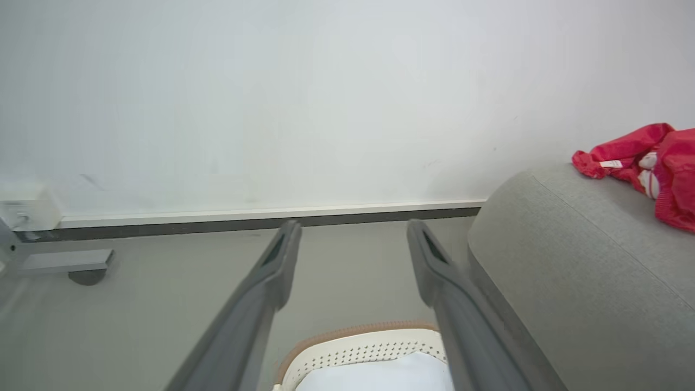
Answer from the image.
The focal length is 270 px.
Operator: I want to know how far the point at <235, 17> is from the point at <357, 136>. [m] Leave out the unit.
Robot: 0.335
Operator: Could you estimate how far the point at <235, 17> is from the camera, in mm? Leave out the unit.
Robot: 456
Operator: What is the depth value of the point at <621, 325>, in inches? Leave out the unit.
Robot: 13.5
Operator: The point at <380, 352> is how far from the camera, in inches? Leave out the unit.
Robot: 18.0
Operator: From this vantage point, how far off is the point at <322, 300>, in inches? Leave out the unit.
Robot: 24.1
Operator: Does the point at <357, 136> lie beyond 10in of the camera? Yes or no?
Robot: yes
